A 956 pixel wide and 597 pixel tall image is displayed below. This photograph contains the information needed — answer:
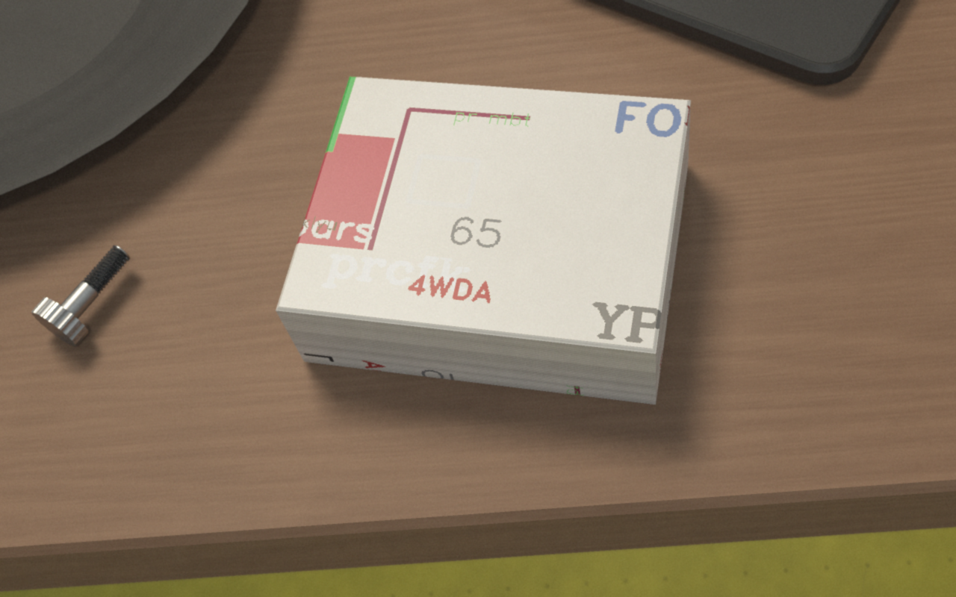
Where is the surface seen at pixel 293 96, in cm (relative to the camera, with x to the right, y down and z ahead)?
(-5.4, -6.0, 35.2)

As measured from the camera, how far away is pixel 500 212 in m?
0.29

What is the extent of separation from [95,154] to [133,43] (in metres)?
0.04

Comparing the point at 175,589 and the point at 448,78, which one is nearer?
the point at 448,78

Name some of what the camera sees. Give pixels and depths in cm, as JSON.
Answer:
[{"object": "bolt", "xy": [79, 299], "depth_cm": 31.3}]

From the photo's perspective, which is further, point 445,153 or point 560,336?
point 445,153

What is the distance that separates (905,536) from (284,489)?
0.72 m

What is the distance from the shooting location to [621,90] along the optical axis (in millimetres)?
337

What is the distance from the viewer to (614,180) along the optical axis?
28.7 centimetres

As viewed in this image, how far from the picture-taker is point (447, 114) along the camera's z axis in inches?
11.98

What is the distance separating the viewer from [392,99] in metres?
0.31

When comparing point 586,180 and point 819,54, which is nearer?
point 586,180

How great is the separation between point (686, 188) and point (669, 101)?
0.096ft

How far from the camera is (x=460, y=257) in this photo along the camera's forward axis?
0.925 ft

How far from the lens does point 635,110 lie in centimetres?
29.7

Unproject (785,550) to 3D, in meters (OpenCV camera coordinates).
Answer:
(0.231, 0.190, 0.896)

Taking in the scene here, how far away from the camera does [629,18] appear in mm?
350

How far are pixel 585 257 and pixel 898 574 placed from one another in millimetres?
696
